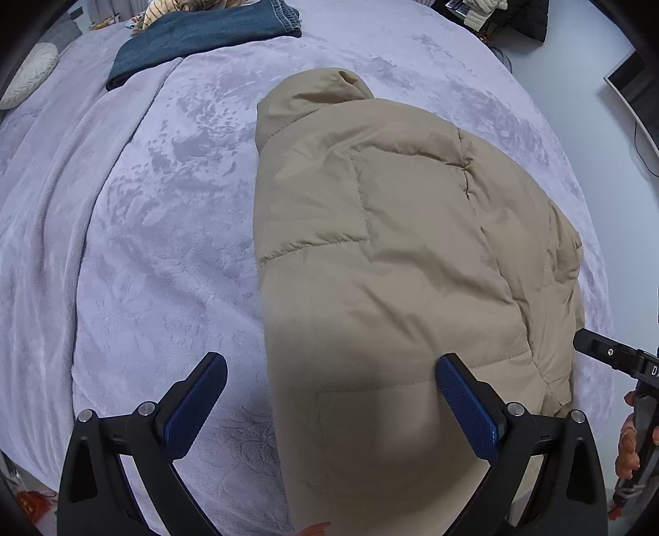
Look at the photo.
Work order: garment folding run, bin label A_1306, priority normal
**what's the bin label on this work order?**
The bin label is A_1306.

**Is pixel 459,465 or the lilac bedspread @ 157,264 the nearer one?**
pixel 459,465

**Which is farther out, the tan puffer jacket @ 404,264 or pixel 202,374?**
the tan puffer jacket @ 404,264

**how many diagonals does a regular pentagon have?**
A regular pentagon has five diagonals.

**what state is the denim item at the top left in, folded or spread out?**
Folded

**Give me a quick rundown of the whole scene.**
A wide-angle view looks down on a bed with a pale purple plush cover, with a beige padded garment laid on it and some blue denim near the far end. Black gripper fingers with blue pads reach in from the bottom, and part of a second gripper and a hand show at the right edge. A white wall with a dark screen is at the upper right.

**Ranking pixel 192,319 and pixel 536,301 by distance from the camera, which comes out farther?**
pixel 192,319

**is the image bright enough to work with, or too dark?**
Bright enough, evenly lit

